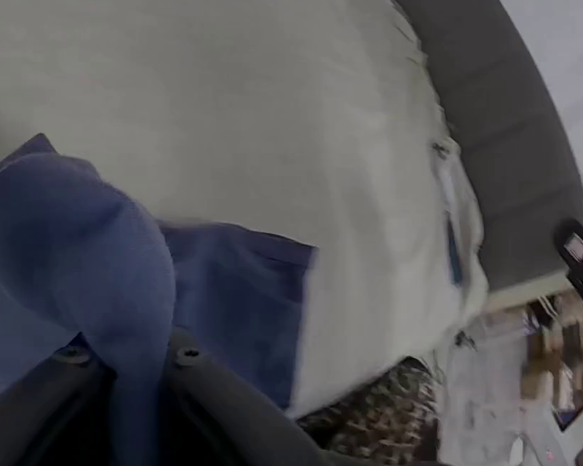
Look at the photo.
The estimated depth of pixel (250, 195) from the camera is 41 centimeters.
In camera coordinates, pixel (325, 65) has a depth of 61 centimeters.
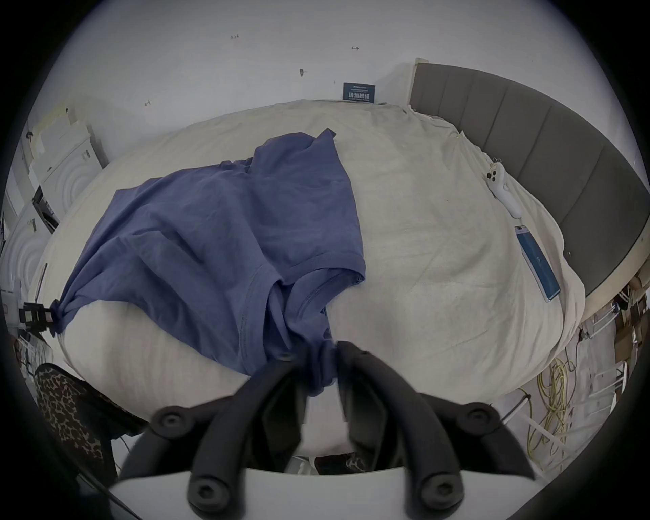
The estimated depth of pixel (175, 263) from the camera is 17 centimeters.
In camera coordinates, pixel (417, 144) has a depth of 38 centimeters.
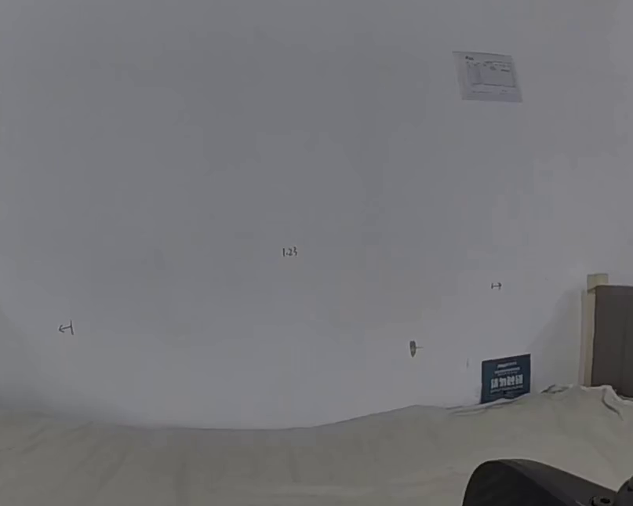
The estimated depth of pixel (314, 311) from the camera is 120 centimeters.
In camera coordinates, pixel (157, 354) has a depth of 114 centimeters.
